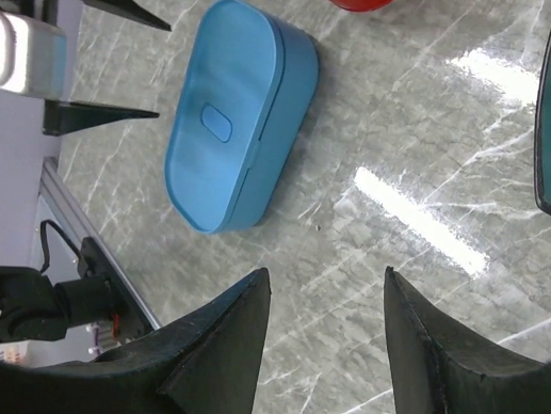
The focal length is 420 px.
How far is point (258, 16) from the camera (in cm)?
29.9
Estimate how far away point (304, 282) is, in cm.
36.6
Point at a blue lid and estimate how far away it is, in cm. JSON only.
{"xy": [236, 68], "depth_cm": 32.1}
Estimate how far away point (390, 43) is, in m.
0.295
